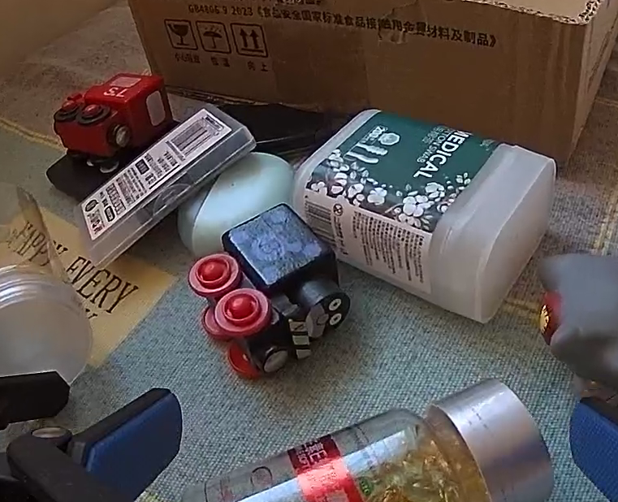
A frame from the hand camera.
point (402, 254) distance to camera - 0.20 meters.
point (152, 298) camera depth - 0.25 meters.
point (273, 75) depth estimate - 0.30 meters.
point (191, 143) minus point (277, 310) depth - 0.07 meters.
additional distance point (59, 384) beyond point (162, 464) - 0.09 meters.
Euclidean distance point (273, 75) to point (191, 143) - 0.07 meters.
